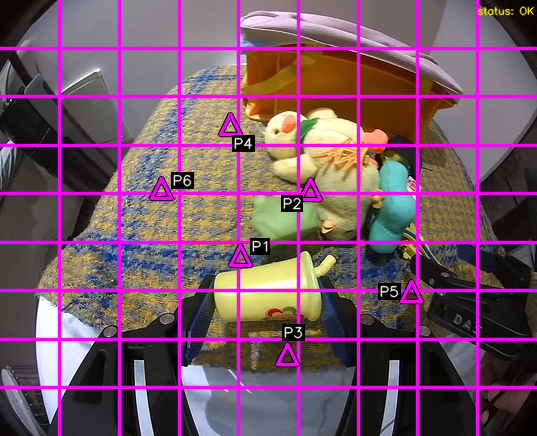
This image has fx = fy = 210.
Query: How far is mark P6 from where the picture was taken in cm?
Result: Close to 20.2 centimeters.
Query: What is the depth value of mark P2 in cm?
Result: Roughly 20.7 centimeters from the viewpoint.
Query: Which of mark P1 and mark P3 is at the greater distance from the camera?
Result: Mark P1.
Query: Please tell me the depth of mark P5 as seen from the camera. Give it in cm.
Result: Approximately 15.9 centimeters.
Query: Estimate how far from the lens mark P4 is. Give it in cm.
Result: Roughly 24.8 centimeters.
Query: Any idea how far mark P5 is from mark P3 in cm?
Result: About 13.3 centimeters apart.
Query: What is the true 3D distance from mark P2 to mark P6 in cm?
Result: Straight line: 15.9 centimeters.
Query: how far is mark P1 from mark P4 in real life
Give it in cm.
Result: Roughly 17.9 centimeters.
